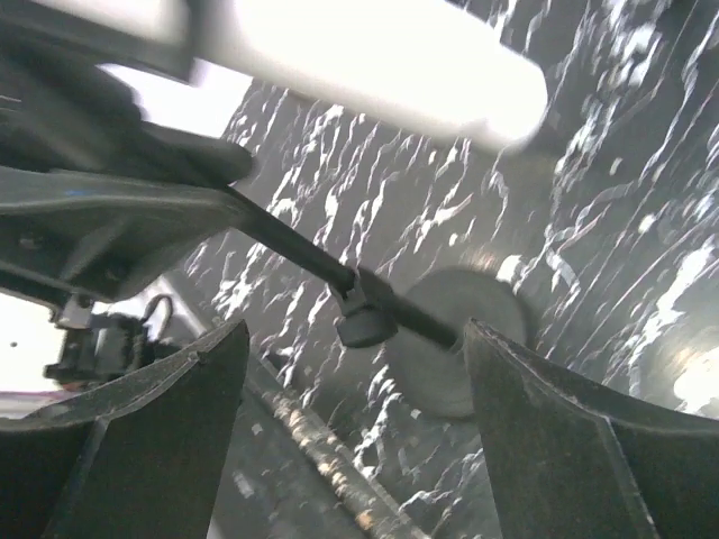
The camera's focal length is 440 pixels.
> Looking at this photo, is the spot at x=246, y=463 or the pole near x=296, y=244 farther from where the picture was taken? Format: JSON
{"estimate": "spot at x=246, y=463"}
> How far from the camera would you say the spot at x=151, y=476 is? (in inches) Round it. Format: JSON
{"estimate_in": 3}
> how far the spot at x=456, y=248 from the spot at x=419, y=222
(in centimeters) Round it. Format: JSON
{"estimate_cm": 5}
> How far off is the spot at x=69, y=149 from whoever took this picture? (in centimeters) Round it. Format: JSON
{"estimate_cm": 13}
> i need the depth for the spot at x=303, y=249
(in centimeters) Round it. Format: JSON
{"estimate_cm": 18}
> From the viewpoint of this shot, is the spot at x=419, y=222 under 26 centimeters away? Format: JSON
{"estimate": false}
